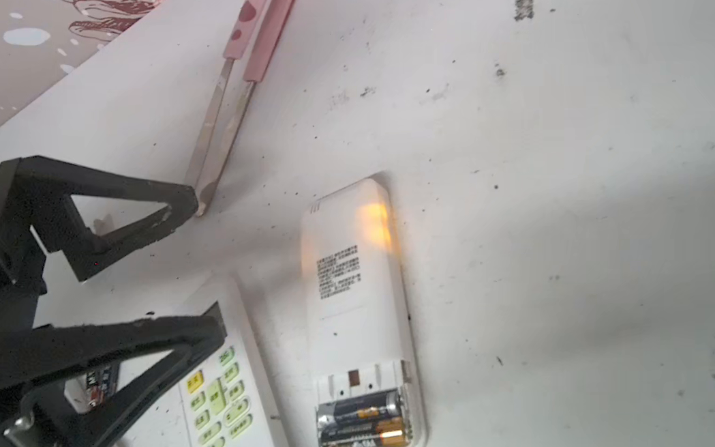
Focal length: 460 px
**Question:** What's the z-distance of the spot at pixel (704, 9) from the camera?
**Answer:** 202 millimetres.

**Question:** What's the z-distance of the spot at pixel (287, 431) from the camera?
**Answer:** 241 millimetres.

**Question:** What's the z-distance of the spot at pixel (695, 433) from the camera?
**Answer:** 157 millimetres.

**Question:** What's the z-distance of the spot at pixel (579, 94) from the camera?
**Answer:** 219 millimetres.

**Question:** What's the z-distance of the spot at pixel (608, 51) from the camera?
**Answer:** 219 millimetres.

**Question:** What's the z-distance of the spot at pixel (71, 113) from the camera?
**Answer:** 545 millimetres.

